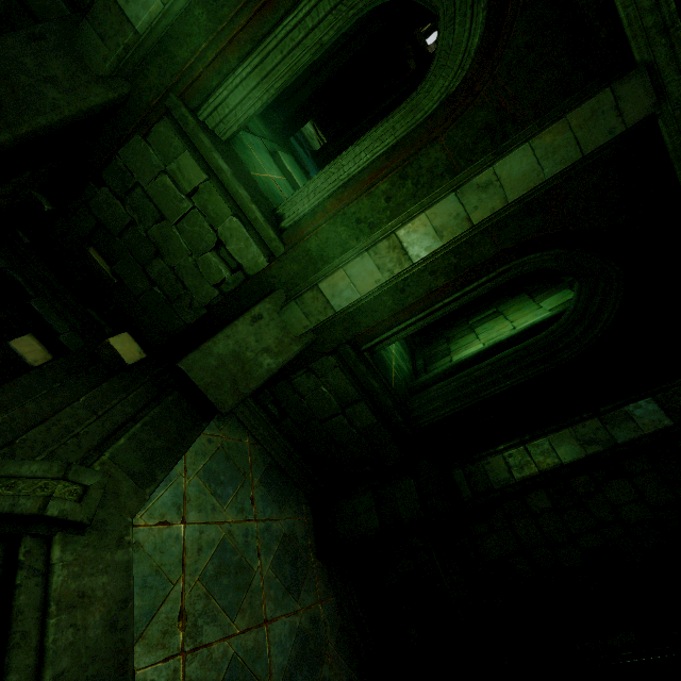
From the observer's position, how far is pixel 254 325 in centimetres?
486

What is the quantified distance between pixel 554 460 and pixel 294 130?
9345mm

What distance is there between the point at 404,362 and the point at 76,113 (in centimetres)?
678

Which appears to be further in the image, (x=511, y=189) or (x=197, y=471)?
(x=197, y=471)

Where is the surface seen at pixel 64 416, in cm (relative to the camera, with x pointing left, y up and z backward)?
(328, -91, -405)

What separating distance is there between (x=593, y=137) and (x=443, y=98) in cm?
173

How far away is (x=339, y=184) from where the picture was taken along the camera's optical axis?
4707 mm

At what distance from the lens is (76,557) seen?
123 inches

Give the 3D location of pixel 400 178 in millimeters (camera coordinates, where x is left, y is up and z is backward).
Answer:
(-750, 2024, -4246)

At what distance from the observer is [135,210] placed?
4.98 meters

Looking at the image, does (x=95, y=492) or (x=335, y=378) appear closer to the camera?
(x=95, y=492)

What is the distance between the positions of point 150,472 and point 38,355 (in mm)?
2709

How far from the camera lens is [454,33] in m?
4.01

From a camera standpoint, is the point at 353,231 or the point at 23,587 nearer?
the point at 23,587

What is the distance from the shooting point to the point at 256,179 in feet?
17.8

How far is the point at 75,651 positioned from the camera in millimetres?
2812

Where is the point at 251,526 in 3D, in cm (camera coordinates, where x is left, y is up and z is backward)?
(128, -268, -491)

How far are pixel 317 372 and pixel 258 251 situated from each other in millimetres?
2130

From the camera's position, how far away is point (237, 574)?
4363 mm

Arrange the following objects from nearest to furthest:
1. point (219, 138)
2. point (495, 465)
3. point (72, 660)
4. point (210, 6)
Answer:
1. point (72, 660)
2. point (210, 6)
3. point (219, 138)
4. point (495, 465)

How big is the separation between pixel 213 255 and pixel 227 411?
2.28m

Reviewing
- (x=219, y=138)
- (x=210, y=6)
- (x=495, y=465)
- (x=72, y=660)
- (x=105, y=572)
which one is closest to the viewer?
(x=72, y=660)

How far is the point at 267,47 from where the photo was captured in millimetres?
4199
